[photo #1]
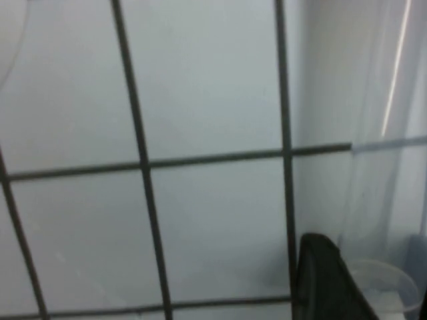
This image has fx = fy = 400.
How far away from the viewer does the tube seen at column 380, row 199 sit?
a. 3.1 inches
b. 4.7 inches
b

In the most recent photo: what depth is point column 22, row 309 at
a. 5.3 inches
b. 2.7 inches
a

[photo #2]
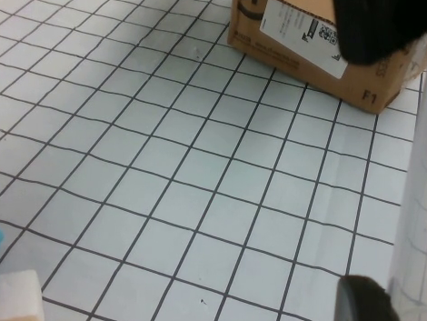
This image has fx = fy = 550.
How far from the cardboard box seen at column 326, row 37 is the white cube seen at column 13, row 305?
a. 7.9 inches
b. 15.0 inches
b

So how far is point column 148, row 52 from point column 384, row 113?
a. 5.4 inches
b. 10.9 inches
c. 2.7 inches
b

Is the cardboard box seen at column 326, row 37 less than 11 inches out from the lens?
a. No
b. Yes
a

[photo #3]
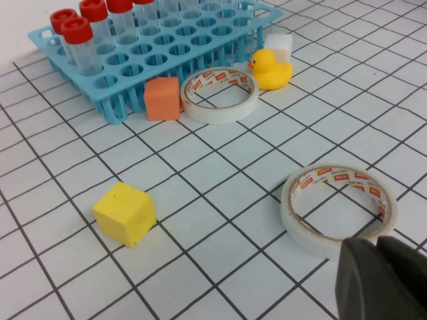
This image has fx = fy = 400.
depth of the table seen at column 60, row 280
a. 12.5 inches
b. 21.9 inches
a

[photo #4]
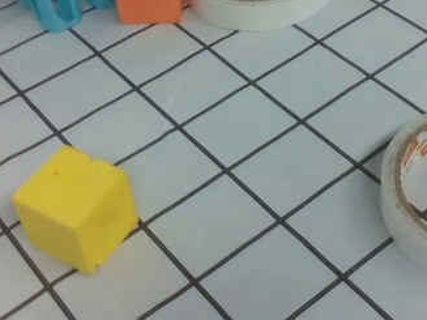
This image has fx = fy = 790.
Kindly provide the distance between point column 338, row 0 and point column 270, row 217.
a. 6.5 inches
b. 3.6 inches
a

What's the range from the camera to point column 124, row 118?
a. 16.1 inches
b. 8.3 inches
a

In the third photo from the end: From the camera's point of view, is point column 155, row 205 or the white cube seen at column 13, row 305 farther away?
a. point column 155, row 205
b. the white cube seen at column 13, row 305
a

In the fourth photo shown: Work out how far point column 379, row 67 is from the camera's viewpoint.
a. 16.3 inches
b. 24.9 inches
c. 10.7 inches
a

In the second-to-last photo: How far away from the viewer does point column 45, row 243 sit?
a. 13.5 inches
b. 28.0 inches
a

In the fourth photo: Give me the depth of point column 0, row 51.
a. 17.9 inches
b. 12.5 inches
a

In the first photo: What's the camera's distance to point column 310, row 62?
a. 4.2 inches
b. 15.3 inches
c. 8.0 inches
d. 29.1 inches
a

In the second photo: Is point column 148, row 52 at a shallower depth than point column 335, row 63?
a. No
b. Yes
a

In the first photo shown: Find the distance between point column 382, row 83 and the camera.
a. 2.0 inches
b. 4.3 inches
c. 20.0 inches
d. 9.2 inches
b

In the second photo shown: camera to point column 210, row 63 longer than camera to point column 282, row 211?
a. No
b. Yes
b

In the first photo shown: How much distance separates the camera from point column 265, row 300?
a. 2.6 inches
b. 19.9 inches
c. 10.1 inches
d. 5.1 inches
d

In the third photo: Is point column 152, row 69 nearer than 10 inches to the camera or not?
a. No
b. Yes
a

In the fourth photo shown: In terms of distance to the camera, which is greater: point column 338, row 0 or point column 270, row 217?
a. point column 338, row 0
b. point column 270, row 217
a

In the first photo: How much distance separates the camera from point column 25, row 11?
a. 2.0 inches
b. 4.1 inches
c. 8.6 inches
b

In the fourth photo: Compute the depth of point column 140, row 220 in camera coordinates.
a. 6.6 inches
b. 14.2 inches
b

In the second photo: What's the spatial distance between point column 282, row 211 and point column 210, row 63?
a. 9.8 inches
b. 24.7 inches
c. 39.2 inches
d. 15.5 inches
a

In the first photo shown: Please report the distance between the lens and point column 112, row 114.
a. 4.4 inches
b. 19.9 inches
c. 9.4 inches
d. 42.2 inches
a

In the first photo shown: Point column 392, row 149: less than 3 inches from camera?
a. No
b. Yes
a

